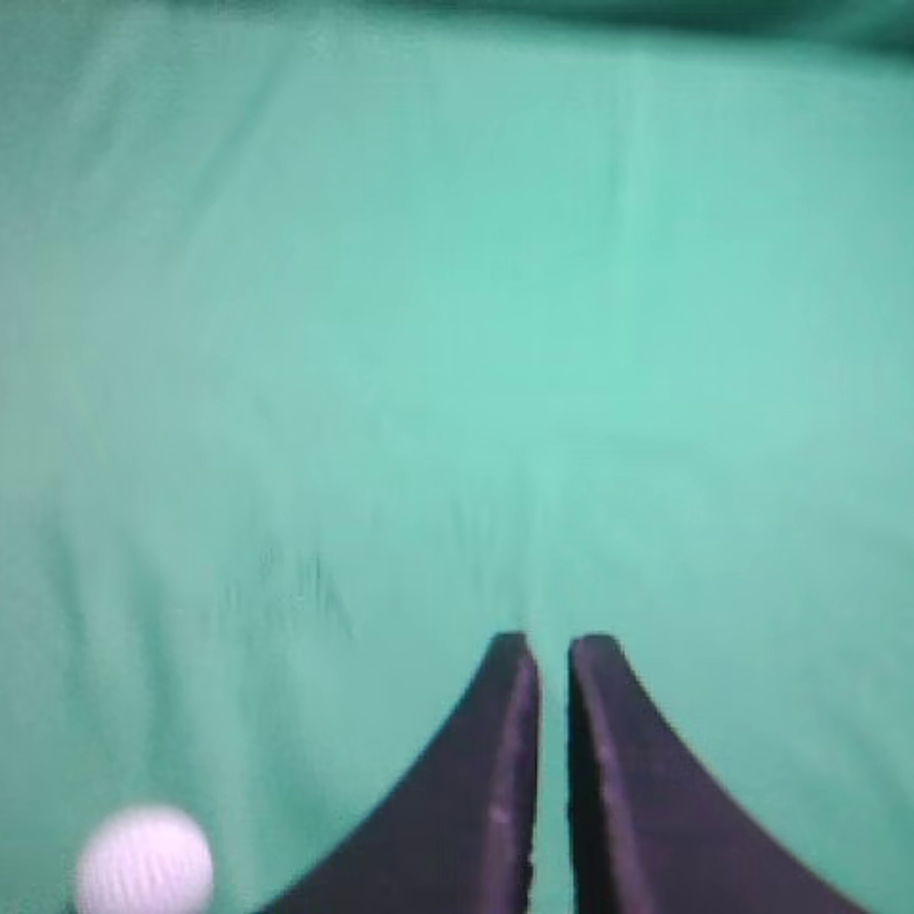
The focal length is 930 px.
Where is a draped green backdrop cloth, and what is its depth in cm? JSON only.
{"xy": [381, 337], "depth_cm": 47.8}
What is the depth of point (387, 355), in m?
0.47
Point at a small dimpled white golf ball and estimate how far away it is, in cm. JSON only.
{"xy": [143, 865], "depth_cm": 32.6}
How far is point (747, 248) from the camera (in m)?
0.52
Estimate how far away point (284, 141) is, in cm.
58.2
